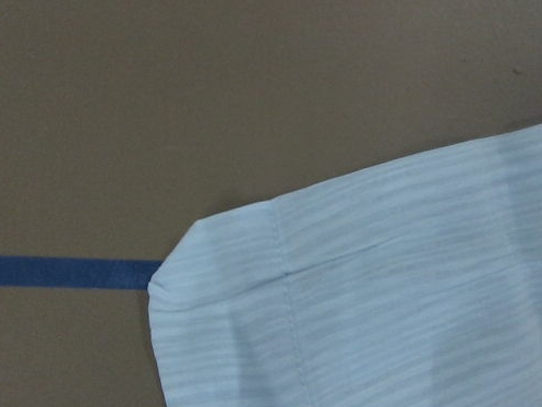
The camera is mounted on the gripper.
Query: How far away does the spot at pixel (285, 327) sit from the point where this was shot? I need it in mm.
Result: 174
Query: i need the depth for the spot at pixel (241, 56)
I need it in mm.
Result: 177
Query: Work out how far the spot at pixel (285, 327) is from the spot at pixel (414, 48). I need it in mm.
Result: 110
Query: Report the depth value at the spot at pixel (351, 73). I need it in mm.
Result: 182
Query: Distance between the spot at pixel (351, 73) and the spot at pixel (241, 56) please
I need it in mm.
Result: 40
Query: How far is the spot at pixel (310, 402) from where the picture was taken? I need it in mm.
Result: 174
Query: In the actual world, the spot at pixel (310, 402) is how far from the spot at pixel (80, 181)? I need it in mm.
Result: 108
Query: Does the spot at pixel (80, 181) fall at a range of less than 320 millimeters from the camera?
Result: yes
